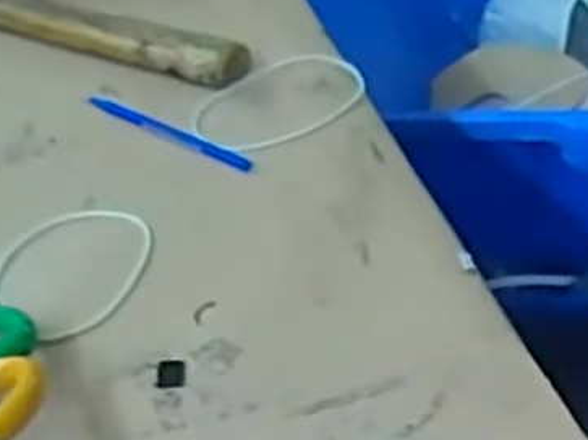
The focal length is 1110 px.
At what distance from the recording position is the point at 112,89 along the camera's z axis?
525 millimetres

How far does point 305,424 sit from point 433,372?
0.143 ft

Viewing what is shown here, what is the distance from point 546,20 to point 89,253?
0.651 m

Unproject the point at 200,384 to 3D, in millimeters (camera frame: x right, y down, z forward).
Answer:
(-32, 56, 377)

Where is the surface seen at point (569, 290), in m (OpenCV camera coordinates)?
(0.183, 0.047, 0.743)

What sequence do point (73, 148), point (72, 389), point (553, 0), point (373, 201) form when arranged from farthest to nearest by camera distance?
point (553, 0), point (73, 148), point (373, 201), point (72, 389)

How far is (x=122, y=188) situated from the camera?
0.465 metres

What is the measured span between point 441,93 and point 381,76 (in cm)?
12.3

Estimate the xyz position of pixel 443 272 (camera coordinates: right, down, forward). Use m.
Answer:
(0.055, 0.019, 0.410)

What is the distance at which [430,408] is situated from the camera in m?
0.331

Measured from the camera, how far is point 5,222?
45.2 centimetres

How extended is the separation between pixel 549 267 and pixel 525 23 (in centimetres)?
30.9

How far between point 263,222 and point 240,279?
0.111 ft

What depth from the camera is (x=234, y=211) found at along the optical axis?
1.471ft

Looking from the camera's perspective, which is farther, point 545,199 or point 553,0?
point 553,0

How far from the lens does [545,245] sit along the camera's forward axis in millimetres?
734

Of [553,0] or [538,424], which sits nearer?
[538,424]

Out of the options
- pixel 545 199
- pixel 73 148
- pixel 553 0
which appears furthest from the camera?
pixel 553 0

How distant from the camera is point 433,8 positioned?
42.05 inches

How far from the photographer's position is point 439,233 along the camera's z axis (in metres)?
0.427

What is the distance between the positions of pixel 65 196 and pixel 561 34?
23.94 inches

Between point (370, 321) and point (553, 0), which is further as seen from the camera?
point (553, 0)

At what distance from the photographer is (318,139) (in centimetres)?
47.8
